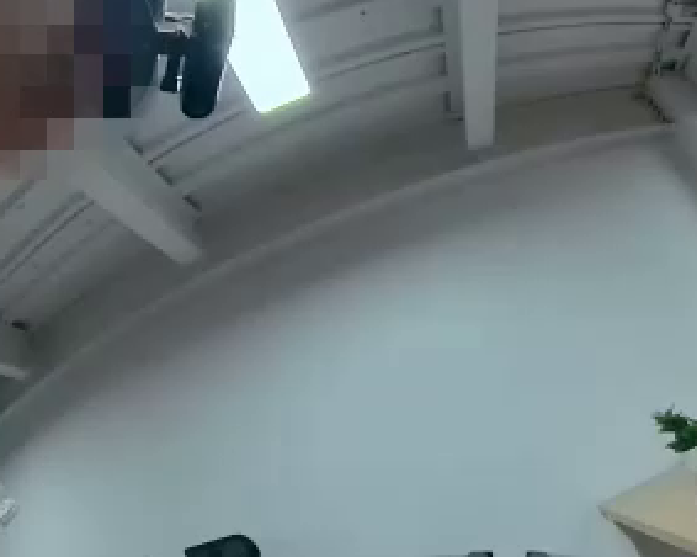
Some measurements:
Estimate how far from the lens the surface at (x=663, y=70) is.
1.794 meters
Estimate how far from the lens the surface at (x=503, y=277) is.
1.725 meters
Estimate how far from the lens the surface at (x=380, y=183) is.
2.077 meters
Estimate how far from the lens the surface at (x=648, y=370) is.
1.260 meters
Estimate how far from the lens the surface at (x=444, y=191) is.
2.077 meters
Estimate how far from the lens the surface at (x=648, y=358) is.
1.284 meters
